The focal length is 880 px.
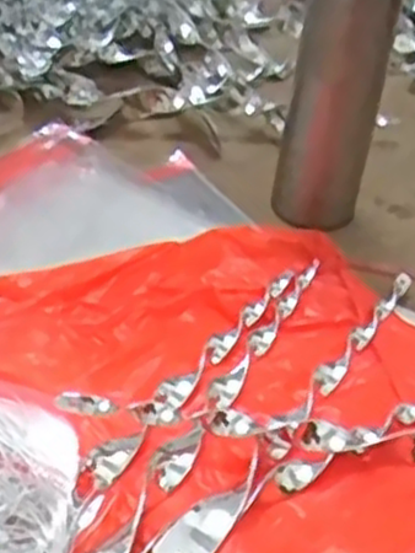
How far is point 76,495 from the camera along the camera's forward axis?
0.44 m

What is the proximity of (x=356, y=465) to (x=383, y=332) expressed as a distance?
12.2 cm

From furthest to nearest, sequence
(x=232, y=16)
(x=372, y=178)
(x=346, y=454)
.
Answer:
(x=232, y=16)
(x=372, y=178)
(x=346, y=454)

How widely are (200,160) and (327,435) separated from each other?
0.34 m

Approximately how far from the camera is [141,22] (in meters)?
0.87

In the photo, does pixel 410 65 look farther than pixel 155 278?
Yes

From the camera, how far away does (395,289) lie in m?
0.61

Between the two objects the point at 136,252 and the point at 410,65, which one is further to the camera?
the point at 410,65

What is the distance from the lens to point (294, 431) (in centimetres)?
47.5

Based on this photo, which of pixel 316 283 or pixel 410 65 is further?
pixel 410 65

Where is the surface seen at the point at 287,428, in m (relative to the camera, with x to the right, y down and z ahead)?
(0.044, 0.083, 0.476)

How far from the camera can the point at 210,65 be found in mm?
843

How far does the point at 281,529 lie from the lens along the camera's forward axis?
439 millimetres

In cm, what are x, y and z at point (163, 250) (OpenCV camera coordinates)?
(-3.0, -1.8, 60.9)

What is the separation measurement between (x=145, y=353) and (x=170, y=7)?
44.0cm

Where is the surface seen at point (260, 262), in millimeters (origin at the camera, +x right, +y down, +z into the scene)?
(38, -10, 616)

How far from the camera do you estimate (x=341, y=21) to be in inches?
23.39

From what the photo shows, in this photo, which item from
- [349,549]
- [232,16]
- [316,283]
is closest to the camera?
[349,549]

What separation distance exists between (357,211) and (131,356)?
26.2 centimetres

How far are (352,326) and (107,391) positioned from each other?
17.0 centimetres

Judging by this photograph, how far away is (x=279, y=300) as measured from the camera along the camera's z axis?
0.58 m

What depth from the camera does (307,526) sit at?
1.431ft

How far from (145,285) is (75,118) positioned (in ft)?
0.86
